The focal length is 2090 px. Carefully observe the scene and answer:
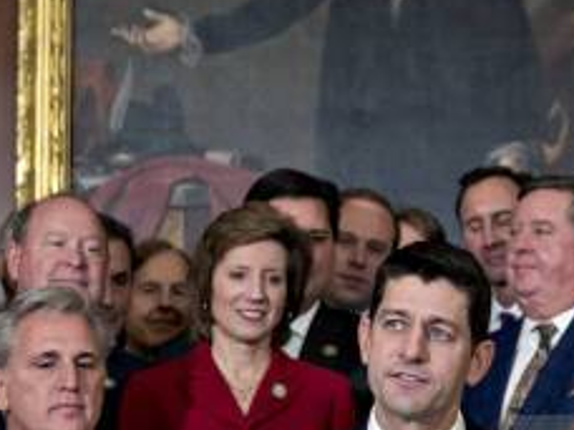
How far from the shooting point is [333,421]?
4.85 m

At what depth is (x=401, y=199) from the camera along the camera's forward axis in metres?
8.24

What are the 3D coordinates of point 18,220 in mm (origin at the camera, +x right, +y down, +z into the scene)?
(-709, 14, 5565)

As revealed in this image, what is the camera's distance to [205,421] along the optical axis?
15.9 feet

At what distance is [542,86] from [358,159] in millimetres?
797

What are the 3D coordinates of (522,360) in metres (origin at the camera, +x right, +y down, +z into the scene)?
(0.60, 0.37, 5.30)

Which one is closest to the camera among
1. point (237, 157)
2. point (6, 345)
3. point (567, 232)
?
point (6, 345)

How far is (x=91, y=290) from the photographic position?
534 centimetres

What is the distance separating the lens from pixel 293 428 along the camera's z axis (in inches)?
189

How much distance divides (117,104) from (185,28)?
16.4 inches

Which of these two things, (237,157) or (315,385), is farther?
(237,157)

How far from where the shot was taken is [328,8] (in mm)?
8459

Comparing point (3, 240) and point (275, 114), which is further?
point (275, 114)

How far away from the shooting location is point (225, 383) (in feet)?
16.0

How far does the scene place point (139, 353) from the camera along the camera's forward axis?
248 inches

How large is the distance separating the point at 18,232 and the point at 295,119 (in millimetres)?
2955

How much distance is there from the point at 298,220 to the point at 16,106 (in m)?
2.83

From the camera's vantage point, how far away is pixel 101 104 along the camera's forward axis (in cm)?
833

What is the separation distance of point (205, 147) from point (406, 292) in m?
4.21

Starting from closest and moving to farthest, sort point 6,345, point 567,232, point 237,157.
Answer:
point 6,345, point 567,232, point 237,157

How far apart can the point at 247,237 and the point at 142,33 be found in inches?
140

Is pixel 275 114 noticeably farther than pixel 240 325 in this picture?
Yes

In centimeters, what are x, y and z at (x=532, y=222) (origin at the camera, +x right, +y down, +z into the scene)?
(64, 2, 539)
